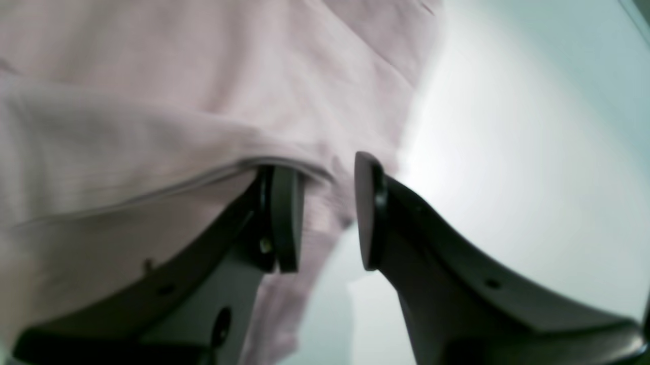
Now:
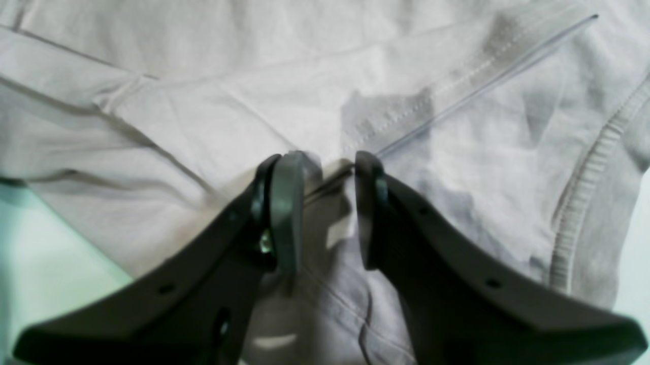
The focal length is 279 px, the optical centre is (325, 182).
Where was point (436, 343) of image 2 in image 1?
on the gripper
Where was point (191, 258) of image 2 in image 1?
on the gripper
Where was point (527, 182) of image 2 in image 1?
hidden
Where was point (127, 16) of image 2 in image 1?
out of view
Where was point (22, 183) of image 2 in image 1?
out of view
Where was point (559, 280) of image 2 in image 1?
[271, 294]
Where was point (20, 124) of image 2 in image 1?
out of view
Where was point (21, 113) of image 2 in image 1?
out of view
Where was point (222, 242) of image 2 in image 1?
on the gripper
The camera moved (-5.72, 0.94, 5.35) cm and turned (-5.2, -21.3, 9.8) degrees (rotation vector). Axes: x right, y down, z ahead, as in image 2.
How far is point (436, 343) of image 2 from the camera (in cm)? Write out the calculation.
In image 1: it moves with the camera, so can't triangulate
Depth by eye ≈ 6.7 cm
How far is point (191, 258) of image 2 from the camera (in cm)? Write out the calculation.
In image 1: it moves with the camera, so can't triangulate
Depth by eye ≈ 6.5 cm
